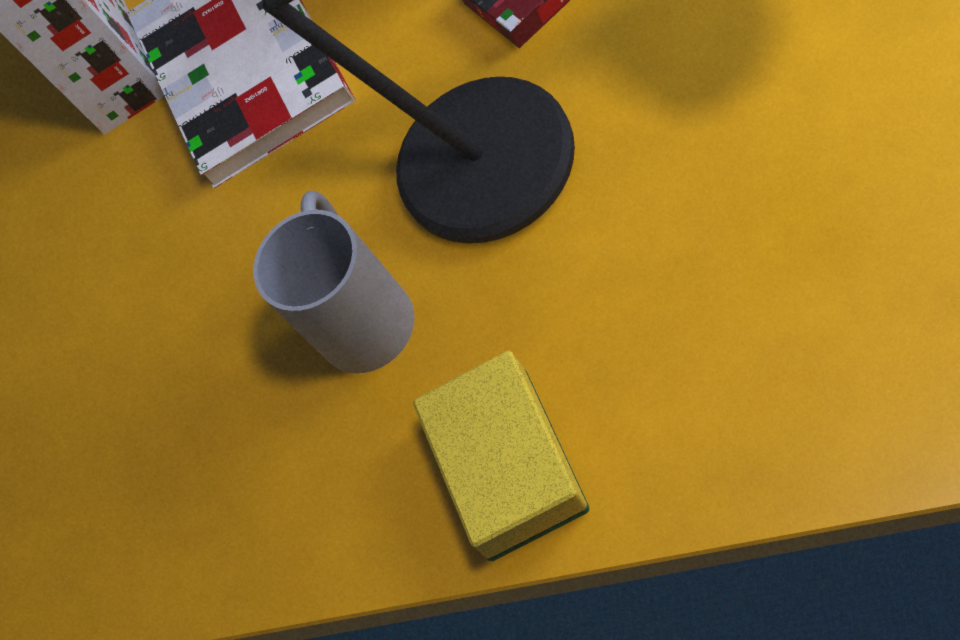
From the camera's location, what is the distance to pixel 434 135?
1.140 metres

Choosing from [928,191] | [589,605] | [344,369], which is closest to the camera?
[928,191]

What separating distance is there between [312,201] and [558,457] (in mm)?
239

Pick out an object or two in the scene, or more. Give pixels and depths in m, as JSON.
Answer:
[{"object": "mug", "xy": [313, 269], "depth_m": 1.093}]

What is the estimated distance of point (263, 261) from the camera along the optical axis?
1044mm

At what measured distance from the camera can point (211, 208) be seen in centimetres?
120.1

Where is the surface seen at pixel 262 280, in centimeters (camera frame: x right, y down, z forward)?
(-14.0, -2.5, 103.8)

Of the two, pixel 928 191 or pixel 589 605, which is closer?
pixel 928 191

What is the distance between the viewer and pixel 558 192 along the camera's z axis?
1.099 metres

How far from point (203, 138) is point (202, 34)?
97 mm

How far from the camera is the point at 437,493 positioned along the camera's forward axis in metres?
1.043

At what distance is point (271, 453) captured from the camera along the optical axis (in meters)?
1.096

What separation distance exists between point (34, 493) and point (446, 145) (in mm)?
383

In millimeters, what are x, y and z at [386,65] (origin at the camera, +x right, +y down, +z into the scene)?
(-70, -190, 1204)

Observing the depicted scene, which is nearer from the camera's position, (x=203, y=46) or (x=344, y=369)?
(x=344, y=369)

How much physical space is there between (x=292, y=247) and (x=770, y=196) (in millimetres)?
316

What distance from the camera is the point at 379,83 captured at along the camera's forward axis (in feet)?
3.375

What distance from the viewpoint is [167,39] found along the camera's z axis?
1258 mm
